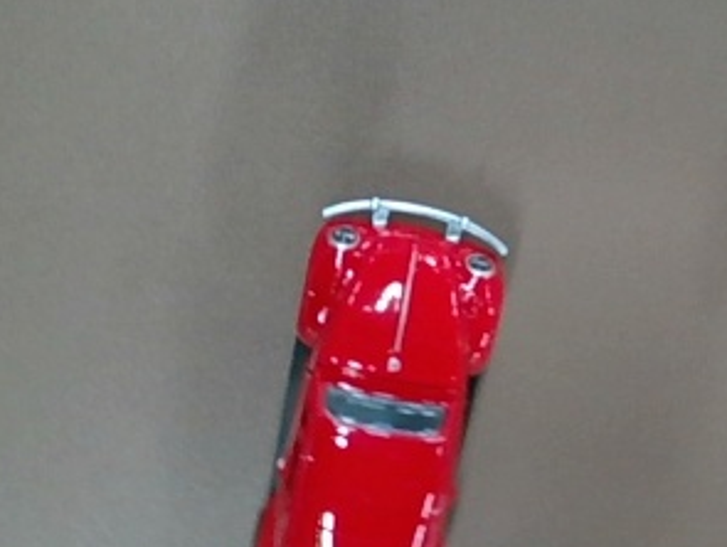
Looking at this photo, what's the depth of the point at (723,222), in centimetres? approximately 23.2cm
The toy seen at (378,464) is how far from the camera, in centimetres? approximately 21.0cm
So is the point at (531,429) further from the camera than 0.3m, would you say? no
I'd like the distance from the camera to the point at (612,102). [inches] approximately 9.0in
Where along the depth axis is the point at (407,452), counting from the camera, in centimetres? approximately 21.0cm
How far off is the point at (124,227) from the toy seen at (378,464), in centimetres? approximately 8.3cm
